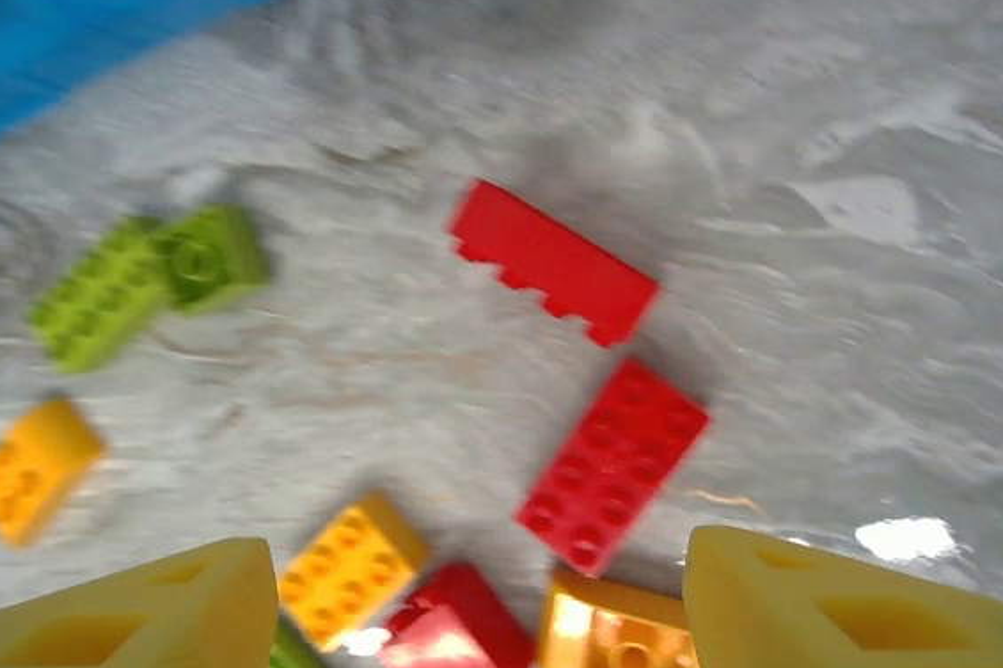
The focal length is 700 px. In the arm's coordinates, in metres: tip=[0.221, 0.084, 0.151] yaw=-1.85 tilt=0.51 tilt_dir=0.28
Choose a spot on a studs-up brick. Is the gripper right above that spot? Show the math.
Studs-up brick: pixel (639, 427)
Where the gripper would land: (593, 410)
Gap right in the picture ~ 0.014 m
Gap up in the picture ~ -0.004 m
Picture right, in the arm's axes = (cos(yaw), sin(yaw)) = (cos(-1.85), sin(-1.85)) = (-0.276, -0.961)
Picture up, in the arm's axes = (-sin(yaw), cos(yaw)) = (0.961, -0.276)
Move = gap right * picture right + gap up * picture up = 0.014 * (-0.276, -0.961) + (-0.004) * (0.961, -0.276) = (-0.008, -0.012) m
New position = tip + move = (0.221, 0.084) + (-0.008, -0.012) = (0.213, 0.072) m
Length of the move = sqrt((-0.008)**2 + (-0.012)**2) = 0.014 m
Lined up (within 0.02 m)? 0.014 < 0.02, so yes
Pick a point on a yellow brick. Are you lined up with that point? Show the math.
Yellow brick: pixel (45, 453)
Where the gripper would land: (593, 410)
Gap right in the picture ~ -0.219 m
Gap up in the picture ~ -0.024 m
Picture right, in the arm's axes = (cos(yaw), sin(yaw)) = (cos(-1.85), sin(-1.85)) = (-0.276, -0.961)
Picture up, in the arm's axes = (-sin(yaw), cos(yaw)) = (0.961, -0.276)
Move = gap right * picture right + gap up * picture up = -0.219 * (-0.276, -0.961) + (-0.024) * (0.961, -0.276) = (0.037, 0.217) m
New position = tip + move = (0.221, 0.084) + (0.037, 0.217) = (0.258, 0.301) m
Length of the move = sqrt(0.037**2 + 0.217**2) = 0.220 m
Lined up (within 0.02 m)? 0.220 >= 0.02, so no
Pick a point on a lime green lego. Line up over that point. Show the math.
Lime green lego: pixel (213, 258)
Where the gripper would land: (593, 410)
Gap right in the picture ~ -0.134 m
Gap up in the picture ~ 0.051 m
Picture right, in the arm's axes = (cos(yaw), sin(yaw)) = (cos(-1.85), sin(-1.85)) = (-0.276, -0.961)
Picture up, in the arm's axes = (-sin(yaw), cos(yaw)) = (0.961, -0.276)
Move = gap right * picture right + gap up * picture up = -0.134 * (-0.276, -0.961) + 0.051 * (0.961, -0.276) = (0.086, 0.115) m
New position = tip + move = (0.221, 0.084) + (0.086, 0.115) = (0.307, 0.199) m
Length of the move = sqrt(0.086**2 + 0.115**2) = 0.144 m
Lined up to begin with (within 0.02 m)? 0.144 >= 0.02, so no
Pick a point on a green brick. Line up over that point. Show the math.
Green brick: pixel (110, 292)
Where the gripper would land: (593, 410)
Gap right in the picture ~ -0.180 m
Gap up in the picture ~ 0.040 m
Picture right, in the arm's axes = (cos(yaw), sin(yaw)) = (cos(-1.85), sin(-1.85)) = (-0.276, -0.961)
Picture up, in the arm's axes = (-sin(yaw), cos(yaw)) = (0.961, -0.276)
Move = gap right * picture right + gap up * picture up = -0.180 * (-0.276, -0.961) + 0.040 * (0.961, -0.276) = (0.088, 0.162) m
New position = tip + move = (0.221, 0.084) + (0.088, 0.162) = (0.309, 0.246) m
Length of the move = sqrt(0.088**2 + 0.162**2) = 0.184 m
Lined up to begin with (within 0.02 m)? 0.184 >= 0.02, so no
